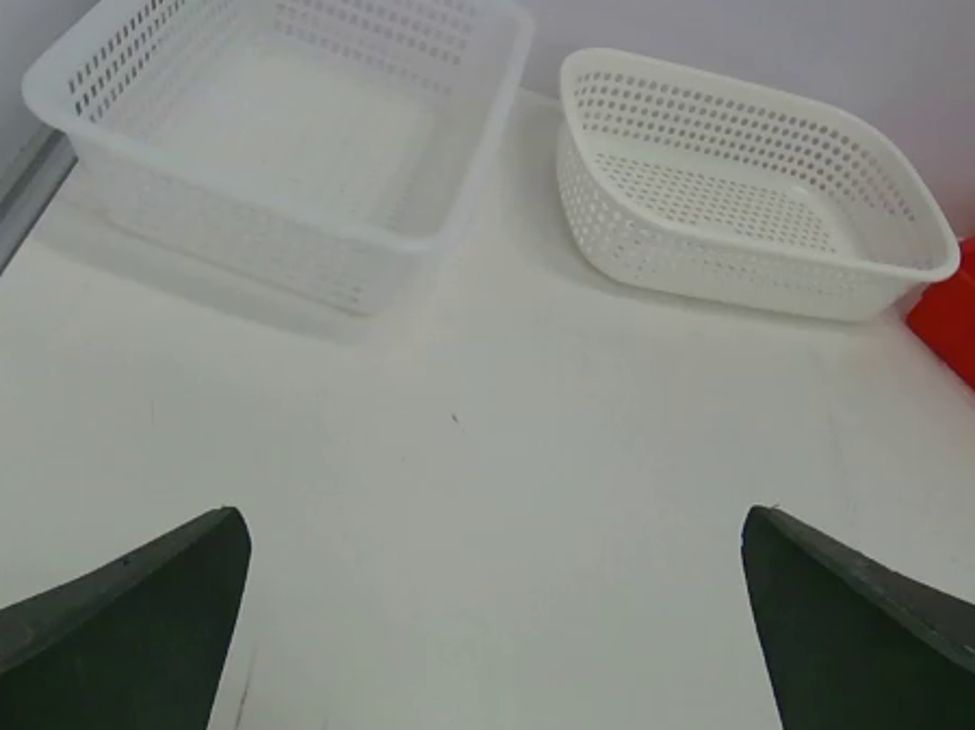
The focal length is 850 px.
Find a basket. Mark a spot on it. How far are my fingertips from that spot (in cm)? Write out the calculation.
Where the fingertips would meet: at (460, 531), depth ≈ 14.9 cm
Basket: at (282, 102), depth ≈ 70.5 cm
Ahead = object depth - fingertip depth = 70.5 - 14.9 = 55.6 cm
Right of the fingertips ≈ -15.3 cm
Down from the fingertips ≈ -29.3 cm
Total distance = √(ahead² + right² + down²) = √(55.6² + (-15.3)² + (-29.3)²) = 64.7 cm
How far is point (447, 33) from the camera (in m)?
0.726
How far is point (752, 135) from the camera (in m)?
0.816
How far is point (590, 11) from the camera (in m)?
0.772
